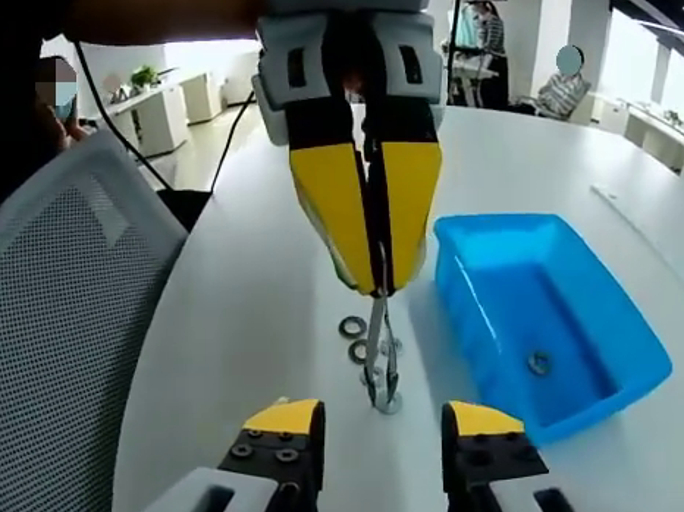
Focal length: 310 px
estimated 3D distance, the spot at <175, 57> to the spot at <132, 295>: 4462 millimeters
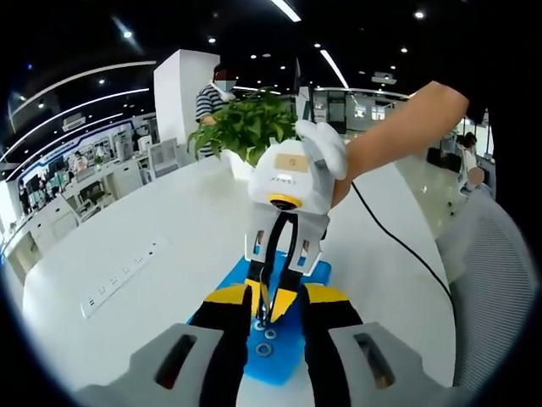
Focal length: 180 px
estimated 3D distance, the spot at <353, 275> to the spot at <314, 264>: 132 millimeters
